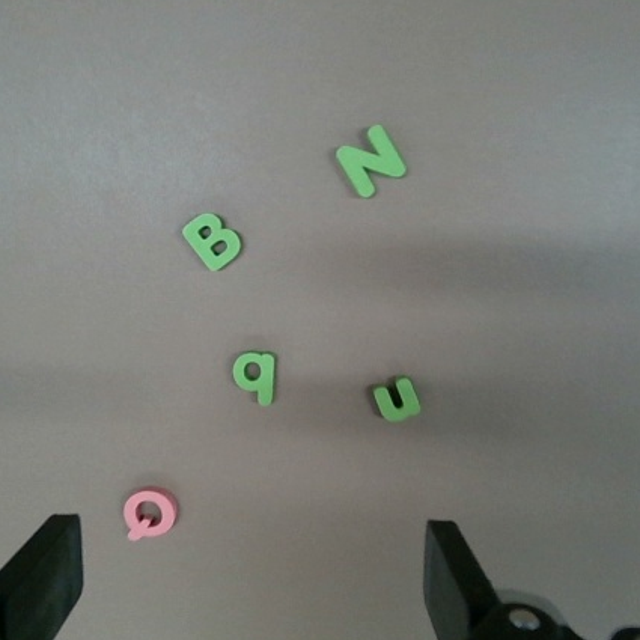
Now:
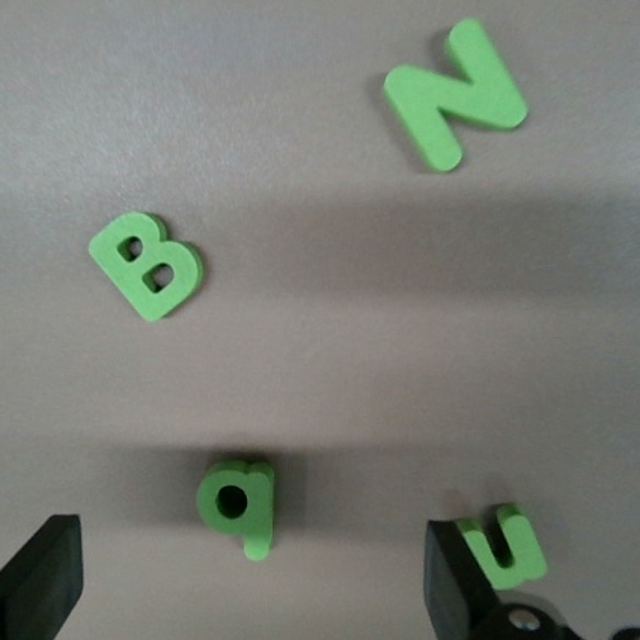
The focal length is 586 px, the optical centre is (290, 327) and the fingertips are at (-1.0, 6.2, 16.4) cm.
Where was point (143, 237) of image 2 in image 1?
[212, 226]
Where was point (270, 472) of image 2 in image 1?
[273, 355]
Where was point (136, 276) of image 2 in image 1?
[207, 246]
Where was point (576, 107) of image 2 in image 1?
[432, 167]
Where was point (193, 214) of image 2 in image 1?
[237, 215]
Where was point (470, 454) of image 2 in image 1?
[381, 347]
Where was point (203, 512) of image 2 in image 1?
[236, 376]
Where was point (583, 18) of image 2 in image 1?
[433, 125]
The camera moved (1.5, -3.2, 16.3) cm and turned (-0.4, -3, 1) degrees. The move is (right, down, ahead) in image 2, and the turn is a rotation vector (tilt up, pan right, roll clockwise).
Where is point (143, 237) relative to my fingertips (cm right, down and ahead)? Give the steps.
Same point in image 1: (212, 226)
Lens distortion: small
With the camera's turn undone = (212, 226) rotated by (0.4, 3, -1) degrees = (241, 223)
Disparity in x = 241 − 143 = 98 px
Pixels from centre = 241 − 290 = -49 px
Depth = (focal length × move right − pixels from centre × move ahead) ÷ disparity = (586 × 1.5 − (-49) × 16.3) ÷ 98 = (879 − (-798.7)) ÷ 98 = 1677.7 ÷ 98 = 17.1 cm
Right of the camera = (x − centre x) × depth ÷ focal length = (143 − 290) × 17.1 ÷ 586 = -4.3 cm
Down from the camera = (y − centre y) × depth ÷ focal length = (237 − 327) × 17.1 ÷ 586 = -2.6 cm
From the fingertips = (right, down, depth) − fingertips = (-4.3, -2.6, 17.1) − (-1.0, 6.2, 16.4) = (-3.3, -8.8, 0.7) cm
Between the fingers? no
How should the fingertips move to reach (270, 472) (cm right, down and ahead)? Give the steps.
Same point in image 1: (273, 355)
Lens distortion: small
With the camera's turn undone = (273, 355) rotated by (0.4, 3, -1) degrees = (304, 351)
Disparity in y = 351 − 472 = -121 px
Pixels from centre = 351 − 327 = 24 px
Depth = (focal length × move down − pixels from centre × move ahead) ÷ disparity = (586 × (-3.2) − 24 × 16.3) ÷ (-121) = (-1875.2 − 391.2) ÷ (-121) = -2266.4 ÷ (-121) = 18.7 cm
Right of the camera = (x − centre x) × depth ÷ focal length = (270 − 290) × 18.7 ÷ 586 = -0.6 cm
Down from the camera = (y − centre y) × depth ÷ focal length = (472 − 327) × 18.7 ÷ 586 = 4.6 cm
From the fingertips = (right, down, depth) − fingertips = (-0.6, 4.6, 18.7) − (-1.0, 6.2, 16.4) = (0.4, -1.6, 2.3) cm
Between the fingers? no
